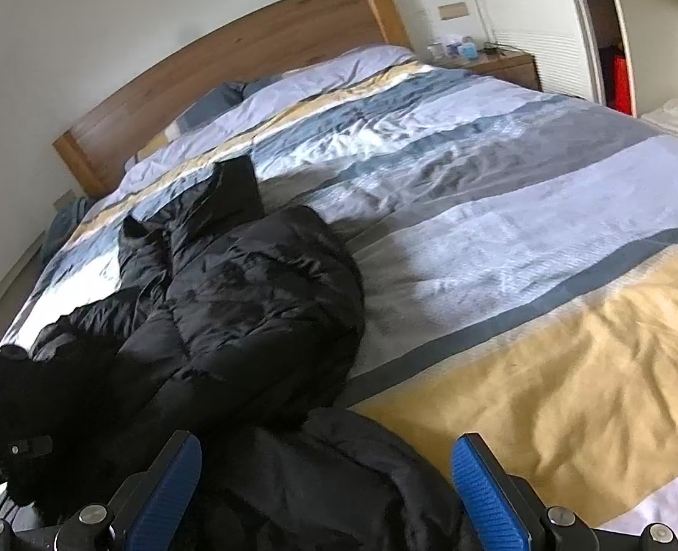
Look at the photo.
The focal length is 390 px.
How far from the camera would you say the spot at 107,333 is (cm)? Roughly 46.8 cm.
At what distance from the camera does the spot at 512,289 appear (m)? Roughly 0.313 m.
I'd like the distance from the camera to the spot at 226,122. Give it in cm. I'd estimate 146.0 cm.
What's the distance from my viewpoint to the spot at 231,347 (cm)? 26.5 cm or so.
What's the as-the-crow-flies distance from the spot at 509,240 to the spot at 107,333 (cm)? About 51.8 cm, straight-line.
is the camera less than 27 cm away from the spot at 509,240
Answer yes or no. no
